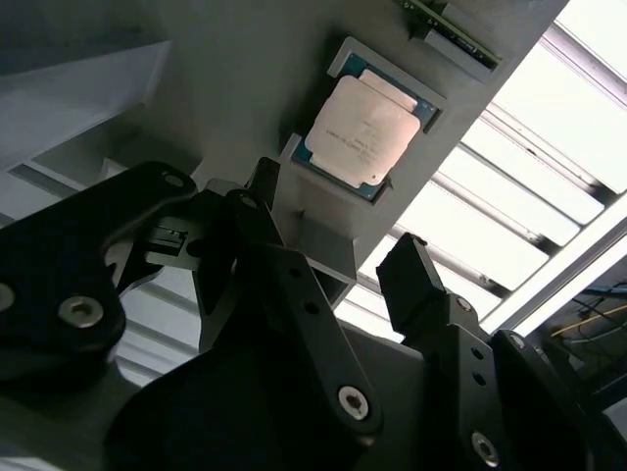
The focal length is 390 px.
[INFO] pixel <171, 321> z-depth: 10.5 inches.
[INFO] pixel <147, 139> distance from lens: 7.5 inches.
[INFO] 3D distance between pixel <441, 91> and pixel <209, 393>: 6.6 inches.
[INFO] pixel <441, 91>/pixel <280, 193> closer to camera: Pixel <441, 91>.
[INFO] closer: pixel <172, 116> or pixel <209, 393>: Pixel <209, 393>.
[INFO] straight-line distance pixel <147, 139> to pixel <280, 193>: 2.8 inches.
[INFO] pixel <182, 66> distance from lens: 7.0 inches.
